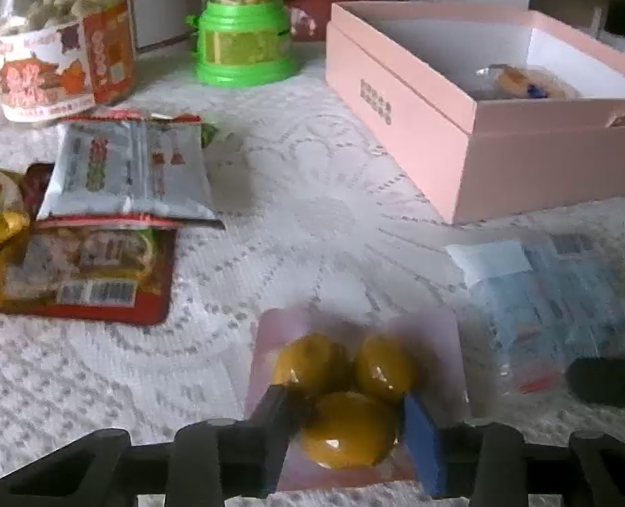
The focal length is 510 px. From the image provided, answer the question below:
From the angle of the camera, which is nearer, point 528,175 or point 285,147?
point 528,175

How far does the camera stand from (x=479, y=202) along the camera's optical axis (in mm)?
244

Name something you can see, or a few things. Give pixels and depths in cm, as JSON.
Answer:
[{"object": "snack jar", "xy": [61, 35], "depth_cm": 30.6}, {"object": "open pink box", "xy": [548, 130], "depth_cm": 22.9}, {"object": "green candy dispenser", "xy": [245, 1], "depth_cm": 36.1}]

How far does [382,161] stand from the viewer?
29.6cm

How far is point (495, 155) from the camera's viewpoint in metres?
0.228

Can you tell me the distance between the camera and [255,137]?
0.316m

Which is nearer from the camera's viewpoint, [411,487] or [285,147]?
[411,487]

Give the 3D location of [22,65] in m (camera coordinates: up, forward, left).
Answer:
(0.138, 0.310, 0.211)

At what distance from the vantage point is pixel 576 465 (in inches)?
3.00

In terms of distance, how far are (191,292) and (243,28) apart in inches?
9.68

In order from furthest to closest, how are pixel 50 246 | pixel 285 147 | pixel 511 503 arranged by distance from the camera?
1. pixel 285 147
2. pixel 50 246
3. pixel 511 503

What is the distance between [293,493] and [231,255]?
11.7 centimetres

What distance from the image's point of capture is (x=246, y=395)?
0.567ft

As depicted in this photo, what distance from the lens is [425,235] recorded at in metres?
0.242

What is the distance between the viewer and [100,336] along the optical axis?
7.52 inches

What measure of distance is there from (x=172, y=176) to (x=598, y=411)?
0.696 ft

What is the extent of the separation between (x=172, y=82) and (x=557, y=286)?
0.333 meters

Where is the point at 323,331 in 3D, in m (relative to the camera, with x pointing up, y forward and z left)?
(-0.030, 0.195, -0.004)
